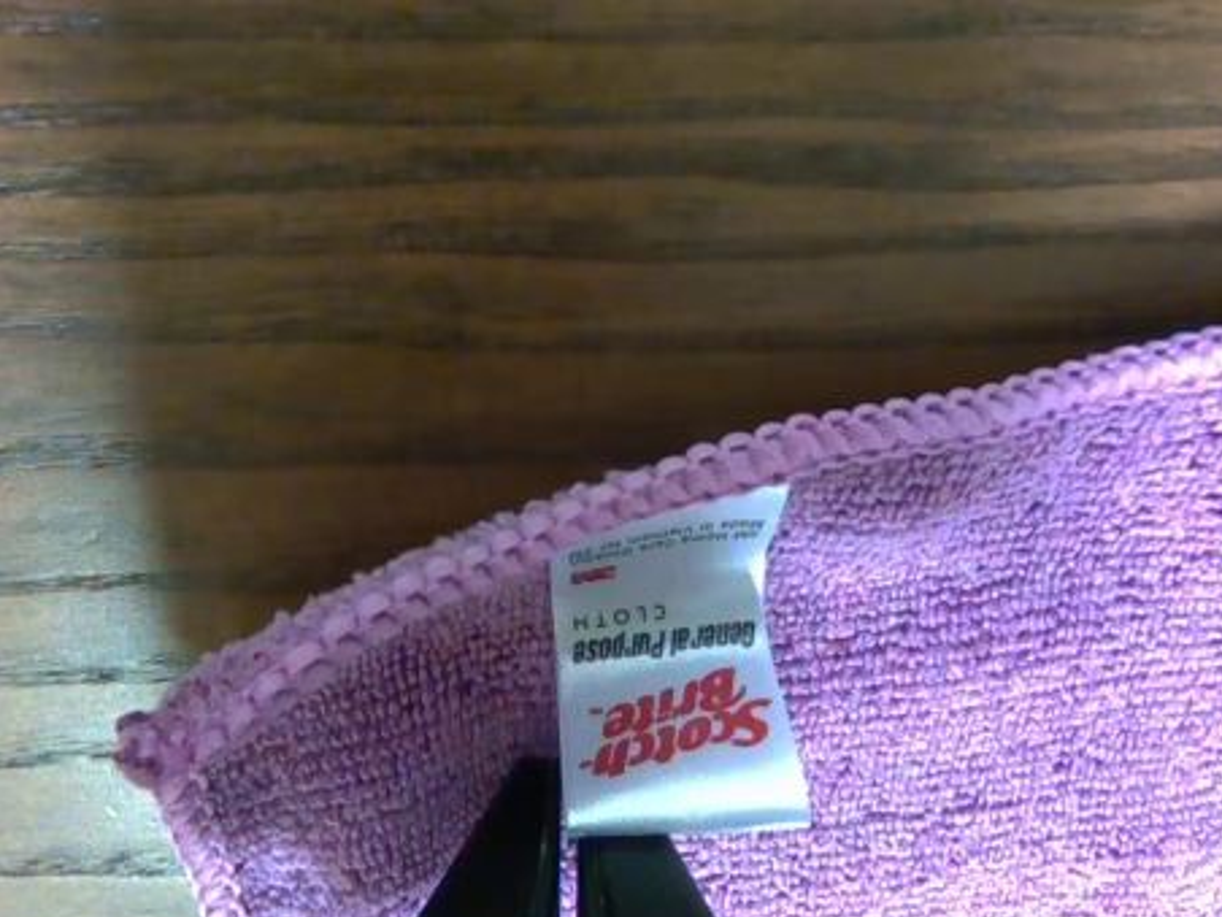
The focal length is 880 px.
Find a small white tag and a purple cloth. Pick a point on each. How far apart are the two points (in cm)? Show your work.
Small white tag: at (679, 747), depth ≈ 7.9 cm
Purple cloth: at (1093, 563), depth ≈ 9.0 cm
Gap in the image plane ≈ 4.7 cm
Depth gap = 9.0 - 7.9 = 1.1 cm
Distance = √(gap in the image plane² + depth gap²) = √(4.7² + 1.1²) = 4.8 cm
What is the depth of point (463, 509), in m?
0.09
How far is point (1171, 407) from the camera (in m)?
0.09
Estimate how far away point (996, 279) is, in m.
0.08
